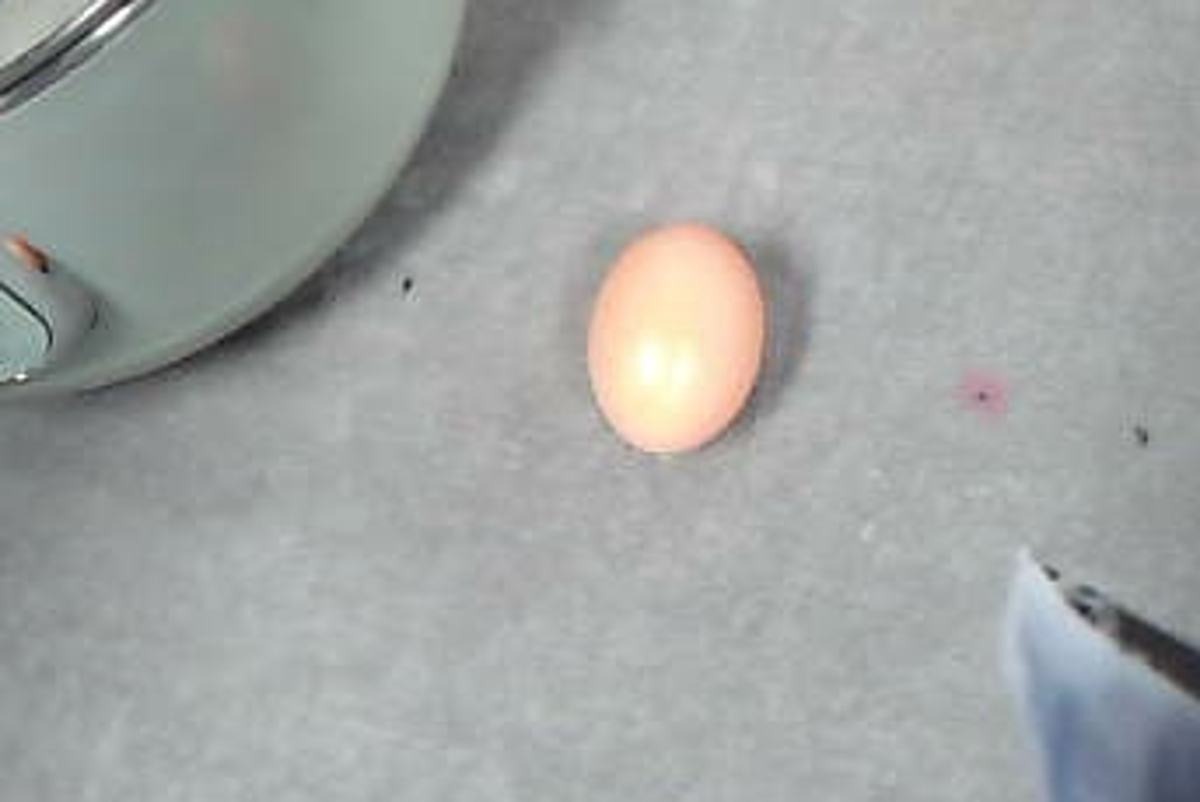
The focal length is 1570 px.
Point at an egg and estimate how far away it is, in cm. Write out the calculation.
Location: (673, 344)
Edges: (676, 225), (676, 450)
Size in pixels = 450 - 225 = 225 px
Actual size ≈ 5.5 cm
Distance = focal length * actual size / size in pixels = 1570 * 5.5 / 225 = 38.4 cm
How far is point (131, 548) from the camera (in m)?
0.43
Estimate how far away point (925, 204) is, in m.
0.41
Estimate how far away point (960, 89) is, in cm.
42.5
